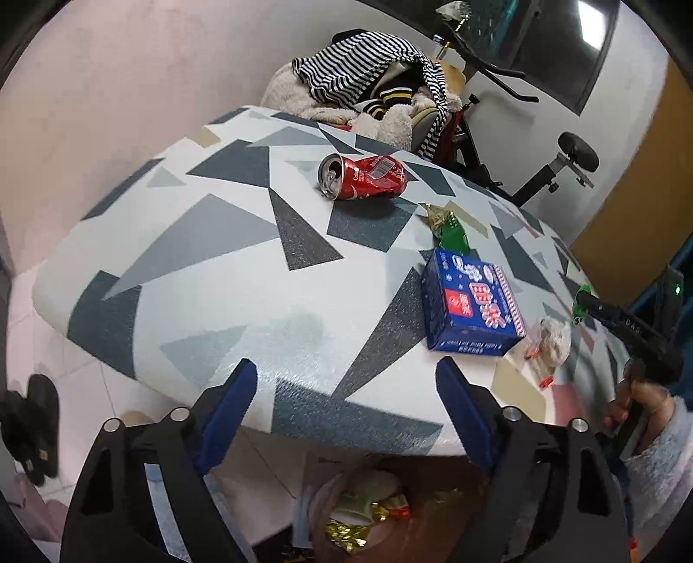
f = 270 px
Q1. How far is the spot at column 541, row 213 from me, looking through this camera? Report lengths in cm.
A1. 105.5 cm

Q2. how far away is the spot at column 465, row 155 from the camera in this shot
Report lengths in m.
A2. 1.036 m

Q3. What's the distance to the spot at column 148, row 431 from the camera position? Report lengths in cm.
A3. 5.7 cm

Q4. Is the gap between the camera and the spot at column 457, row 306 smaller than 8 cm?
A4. no

